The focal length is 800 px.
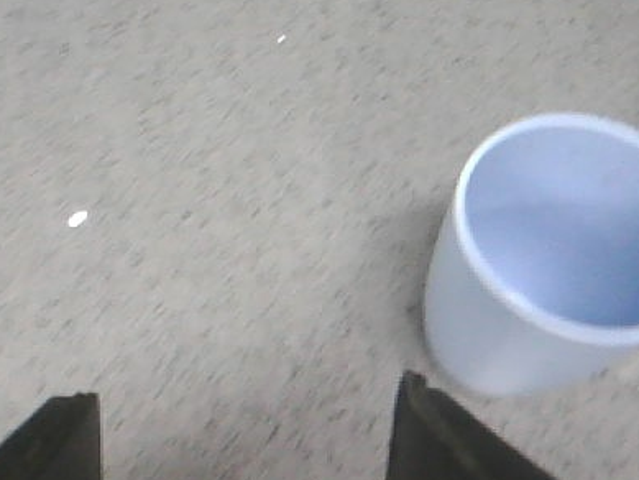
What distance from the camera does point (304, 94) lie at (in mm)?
394

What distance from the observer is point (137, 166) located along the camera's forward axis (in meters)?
0.366

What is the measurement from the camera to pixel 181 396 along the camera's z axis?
0.319 m

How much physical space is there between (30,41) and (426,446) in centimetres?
35.2

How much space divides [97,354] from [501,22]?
261 mm

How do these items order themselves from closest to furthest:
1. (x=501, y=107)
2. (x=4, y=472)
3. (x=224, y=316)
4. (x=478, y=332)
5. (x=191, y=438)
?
(x=4, y=472), (x=478, y=332), (x=191, y=438), (x=224, y=316), (x=501, y=107)

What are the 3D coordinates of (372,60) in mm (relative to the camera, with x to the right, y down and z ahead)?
(26, -89, 407)

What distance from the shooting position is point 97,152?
36.8 cm

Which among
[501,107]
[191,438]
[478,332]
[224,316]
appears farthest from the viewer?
[501,107]

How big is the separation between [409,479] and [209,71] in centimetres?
31.4

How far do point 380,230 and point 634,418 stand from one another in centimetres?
12.6

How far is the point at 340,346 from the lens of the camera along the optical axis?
1.102 feet

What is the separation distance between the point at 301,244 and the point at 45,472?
0.270m

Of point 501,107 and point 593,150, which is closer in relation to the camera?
point 593,150

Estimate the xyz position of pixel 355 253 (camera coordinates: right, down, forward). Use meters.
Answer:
(0.016, 0.006, 0.357)

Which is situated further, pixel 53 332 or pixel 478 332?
pixel 53 332

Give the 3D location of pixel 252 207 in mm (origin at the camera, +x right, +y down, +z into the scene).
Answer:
(-30, -14, 362)

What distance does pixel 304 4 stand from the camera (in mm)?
420

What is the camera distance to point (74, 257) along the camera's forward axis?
34.3cm

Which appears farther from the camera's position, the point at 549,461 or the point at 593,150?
the point at 549,461

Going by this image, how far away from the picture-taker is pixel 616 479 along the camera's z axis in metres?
0.322

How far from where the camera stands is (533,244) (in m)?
0.320

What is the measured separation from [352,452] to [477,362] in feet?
0.209
